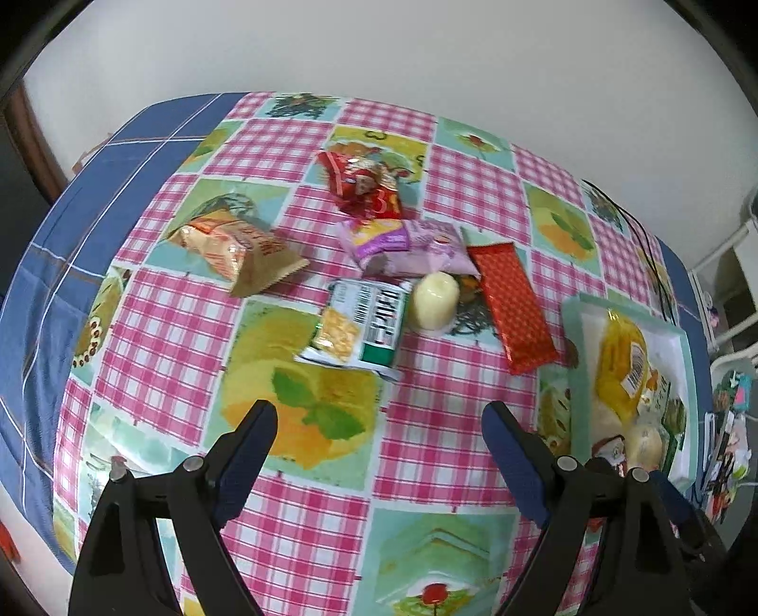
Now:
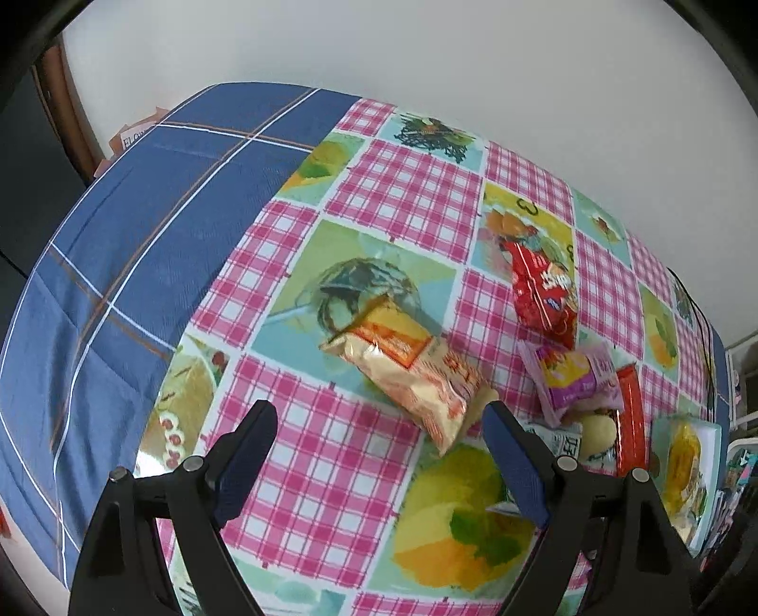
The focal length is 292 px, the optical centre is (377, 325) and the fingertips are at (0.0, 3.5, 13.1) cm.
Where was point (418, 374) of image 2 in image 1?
[214, 235]
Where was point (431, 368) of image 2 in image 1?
[224, 231]
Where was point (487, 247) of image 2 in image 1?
[322, 168]
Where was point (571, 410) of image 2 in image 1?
[386, 267]
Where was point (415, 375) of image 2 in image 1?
[213, 238]
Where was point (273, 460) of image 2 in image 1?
[147, 332]
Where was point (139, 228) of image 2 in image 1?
[88, 216]
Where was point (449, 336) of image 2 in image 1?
[276, 230]
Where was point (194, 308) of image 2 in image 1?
[117, 250]
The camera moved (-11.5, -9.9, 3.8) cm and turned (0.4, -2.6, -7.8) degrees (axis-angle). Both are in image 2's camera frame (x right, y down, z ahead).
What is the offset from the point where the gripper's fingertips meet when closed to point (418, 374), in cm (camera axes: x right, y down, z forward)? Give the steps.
Match in image 1: (214, 235)
Lens distortion: too large to triangulate
Depth by eye: about 14.1 cm
Right of the camera = (x - centre x) * depth / focal length = (418 - 377) * 14.1 / 292 = 2.0 cm
Down from the camera = (y - centre y) * depth / focal length = (374 - 325) * 14.1 / 292 = 2.4 cm
Offset = (right, down, depth) - fingertips = (2.0, 2.4, 14.1) - (0.0, 3.5, 13.1) = (2.0, -1.1, 1.0) cm
Between the fingers? maybe
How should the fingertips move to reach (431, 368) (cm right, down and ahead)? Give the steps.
Match in image 1: (224, 231)
Lens distortion: too large to triangulate
Depth by eye: about 14.2 cm
Right of the camera = (x - centre x) * depth / focal length = (431 - 377) * 14.2 / 292 = 2.6 cm
Down from the camera = (y - centre y) * depth / focal length = (368 - 325) * 14.2 / 292 = 2.1 cm
Offset = (right, down, depth) - fingertips = (2.6, 2.1, 14.2) - (0.0, 3.5, 13.1) = (2.6, -1.4, 1.1) cm
Between the fingers? maybe
